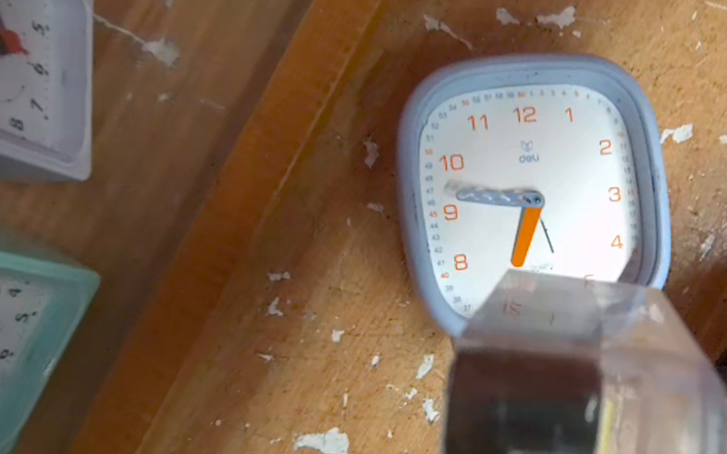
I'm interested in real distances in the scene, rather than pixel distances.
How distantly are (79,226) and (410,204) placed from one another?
0.113 metres

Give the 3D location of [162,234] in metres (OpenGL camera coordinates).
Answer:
(-0.065, -0.004, -0.244)

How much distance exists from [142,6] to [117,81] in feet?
0.085

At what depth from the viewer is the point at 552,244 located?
0.683ft

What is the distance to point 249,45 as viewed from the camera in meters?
0.251

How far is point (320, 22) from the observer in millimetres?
229

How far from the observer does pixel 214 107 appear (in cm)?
24.9

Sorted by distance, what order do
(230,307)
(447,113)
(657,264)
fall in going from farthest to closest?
(230,307), (447,113), (657,264)

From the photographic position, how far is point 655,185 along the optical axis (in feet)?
0.647

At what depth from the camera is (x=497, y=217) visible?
211 mm

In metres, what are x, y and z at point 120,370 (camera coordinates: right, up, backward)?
(-0.072, -0.043, -0.220)

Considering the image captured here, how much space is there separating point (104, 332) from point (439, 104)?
0.135 m

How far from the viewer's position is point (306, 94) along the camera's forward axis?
225mm

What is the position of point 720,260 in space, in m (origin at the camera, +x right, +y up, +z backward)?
(0.144, -0.011, -0.228)

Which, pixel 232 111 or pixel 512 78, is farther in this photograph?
pixel 232 111

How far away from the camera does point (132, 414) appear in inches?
8.50

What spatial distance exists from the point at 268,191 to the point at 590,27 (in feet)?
0.449

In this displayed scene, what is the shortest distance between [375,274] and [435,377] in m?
0.043

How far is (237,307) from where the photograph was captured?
0.241 m

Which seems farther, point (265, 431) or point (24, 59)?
point (265, 431)

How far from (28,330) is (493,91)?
0.503ft

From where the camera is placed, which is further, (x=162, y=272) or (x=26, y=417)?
(x=162, y=272)

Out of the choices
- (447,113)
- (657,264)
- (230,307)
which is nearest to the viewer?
(657,264)
